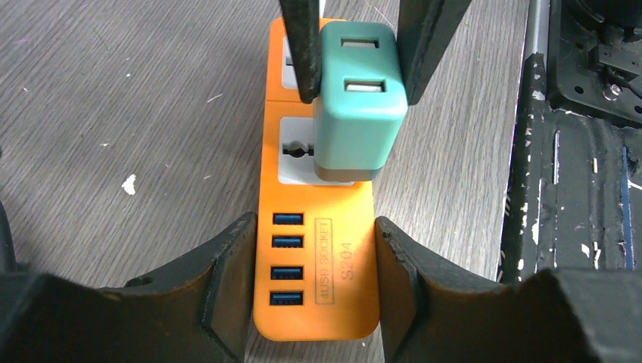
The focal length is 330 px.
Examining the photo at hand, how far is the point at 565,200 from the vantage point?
7.42 inches

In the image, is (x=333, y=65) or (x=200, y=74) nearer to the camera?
(x=333, y=65)

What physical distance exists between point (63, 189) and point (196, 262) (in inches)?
4.48

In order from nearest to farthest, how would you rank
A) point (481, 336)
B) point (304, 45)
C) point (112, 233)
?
point (481, 336)
point (304, 45)
point (112, 233)

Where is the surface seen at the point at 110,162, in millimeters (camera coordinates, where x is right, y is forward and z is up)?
(-107, 165, 11)

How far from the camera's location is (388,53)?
4.06 inches

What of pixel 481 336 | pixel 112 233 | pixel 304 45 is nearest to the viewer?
pixel 481 336

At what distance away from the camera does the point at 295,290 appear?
0.124m

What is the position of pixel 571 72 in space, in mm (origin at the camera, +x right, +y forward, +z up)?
(168, 217, 75)

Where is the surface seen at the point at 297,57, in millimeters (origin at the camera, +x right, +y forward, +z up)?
(-6, 89, 35)

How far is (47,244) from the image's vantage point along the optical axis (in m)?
0.147

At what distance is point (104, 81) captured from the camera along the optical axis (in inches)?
7.15

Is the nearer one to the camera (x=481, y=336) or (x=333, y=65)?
(x=481, y=336)

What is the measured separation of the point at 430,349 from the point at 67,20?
0.827 ft

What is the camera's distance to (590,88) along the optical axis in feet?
0.699

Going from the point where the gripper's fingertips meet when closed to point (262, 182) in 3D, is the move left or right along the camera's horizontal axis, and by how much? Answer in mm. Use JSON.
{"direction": "left", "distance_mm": 22}

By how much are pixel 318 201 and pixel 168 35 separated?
148 millimetres

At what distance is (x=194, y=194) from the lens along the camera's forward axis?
164mm

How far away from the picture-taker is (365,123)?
97 millimetres

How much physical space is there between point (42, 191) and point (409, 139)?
0.192 meters

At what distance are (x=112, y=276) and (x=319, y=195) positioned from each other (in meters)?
0.101

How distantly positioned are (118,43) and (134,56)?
14mm

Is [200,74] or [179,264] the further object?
[200,74]

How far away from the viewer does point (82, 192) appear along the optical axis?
0.158 meters

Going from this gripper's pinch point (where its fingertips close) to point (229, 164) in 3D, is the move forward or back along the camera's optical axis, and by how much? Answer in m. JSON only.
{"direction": "forward", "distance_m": 0.023}

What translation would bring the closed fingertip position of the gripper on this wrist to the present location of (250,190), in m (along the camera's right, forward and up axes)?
(-0.033, 0.019, 0.014)

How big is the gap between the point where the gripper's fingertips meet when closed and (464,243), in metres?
0.083
